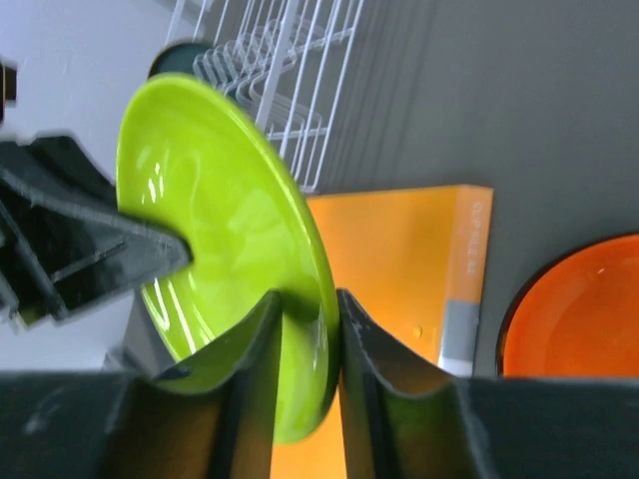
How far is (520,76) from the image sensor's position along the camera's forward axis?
292 mm

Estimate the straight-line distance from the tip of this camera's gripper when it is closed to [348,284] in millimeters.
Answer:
210

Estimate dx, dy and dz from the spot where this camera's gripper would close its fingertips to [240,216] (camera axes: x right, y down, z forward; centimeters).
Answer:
(-2.8, -3.1, 1.0)

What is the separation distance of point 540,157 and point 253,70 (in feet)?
1.430

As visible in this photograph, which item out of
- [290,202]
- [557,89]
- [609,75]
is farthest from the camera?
[557,89]

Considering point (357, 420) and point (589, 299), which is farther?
point (589, 299)

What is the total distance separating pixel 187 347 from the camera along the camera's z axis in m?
0.200

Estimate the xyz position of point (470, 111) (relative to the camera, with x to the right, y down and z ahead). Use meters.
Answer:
(0.123, -0.107, 0.315)

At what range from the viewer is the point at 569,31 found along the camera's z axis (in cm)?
27.3

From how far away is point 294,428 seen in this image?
145mm

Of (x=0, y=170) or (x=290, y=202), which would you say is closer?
(x=290, y=202)

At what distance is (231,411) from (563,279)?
0.749 feet

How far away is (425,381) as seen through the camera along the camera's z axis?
0.222 feet

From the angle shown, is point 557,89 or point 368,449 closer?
point 368,449

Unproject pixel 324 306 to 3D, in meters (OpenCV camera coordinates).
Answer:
(0.002, 0.019, 0.116)

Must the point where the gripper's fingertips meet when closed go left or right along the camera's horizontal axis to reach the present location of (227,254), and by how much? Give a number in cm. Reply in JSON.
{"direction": "left", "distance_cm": 3.7}

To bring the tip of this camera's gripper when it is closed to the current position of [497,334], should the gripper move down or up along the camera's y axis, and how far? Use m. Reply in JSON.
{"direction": "down", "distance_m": 0.043}

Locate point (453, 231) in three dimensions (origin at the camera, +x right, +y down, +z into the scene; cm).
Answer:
(9.9, -0.9, 28.8)

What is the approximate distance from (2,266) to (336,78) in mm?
365

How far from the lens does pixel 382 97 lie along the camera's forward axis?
15.27 inches

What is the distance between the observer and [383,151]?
1.224ft

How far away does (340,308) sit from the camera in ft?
0.398

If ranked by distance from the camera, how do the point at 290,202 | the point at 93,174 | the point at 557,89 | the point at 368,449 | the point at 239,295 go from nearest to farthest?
the point at 368,449, the point at 290,202, the point at 239,295, the point at 93,174, the point at 557,89

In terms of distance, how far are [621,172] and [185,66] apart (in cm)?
51.9

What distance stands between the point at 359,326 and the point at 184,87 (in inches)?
3.91

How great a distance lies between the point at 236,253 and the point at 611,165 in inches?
9.19

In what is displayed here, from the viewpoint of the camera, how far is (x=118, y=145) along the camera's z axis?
17.6cm
